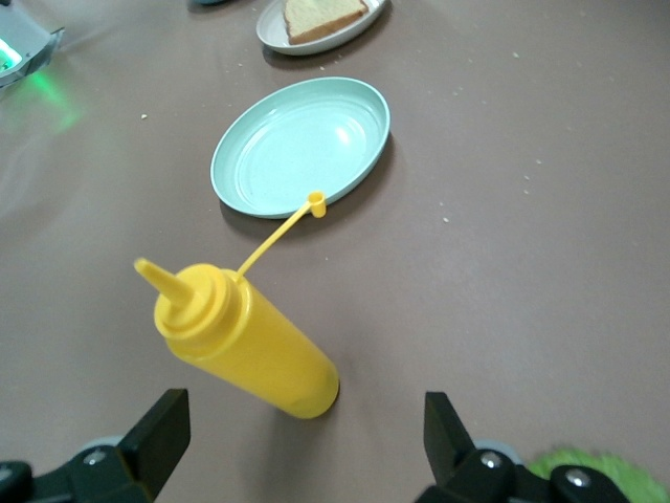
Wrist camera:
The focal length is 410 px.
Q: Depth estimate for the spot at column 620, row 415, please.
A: around 9.1 inches
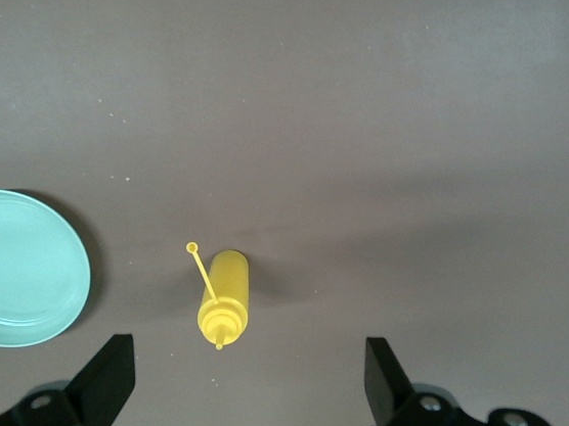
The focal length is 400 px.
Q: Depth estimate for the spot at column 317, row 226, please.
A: around 19.9 inches
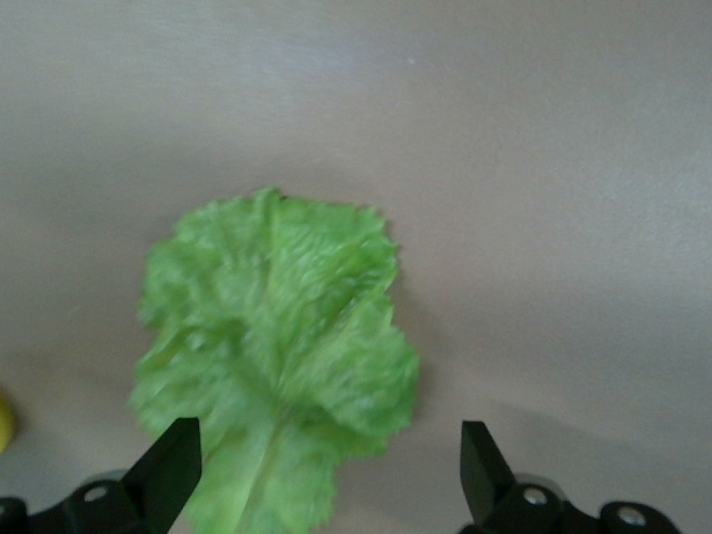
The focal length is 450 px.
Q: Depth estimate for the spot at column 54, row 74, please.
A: around 7.0 inches
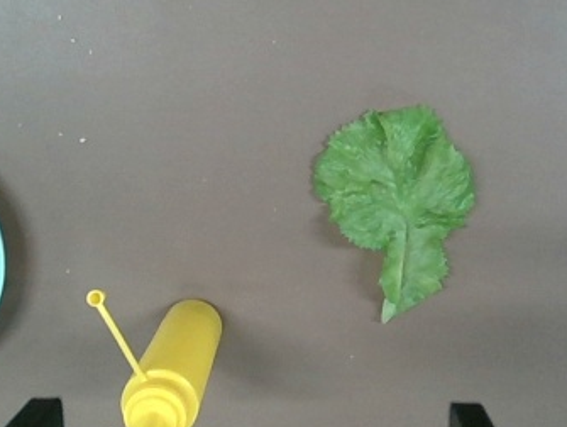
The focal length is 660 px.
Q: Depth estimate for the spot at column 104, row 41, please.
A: around 19.8 inches
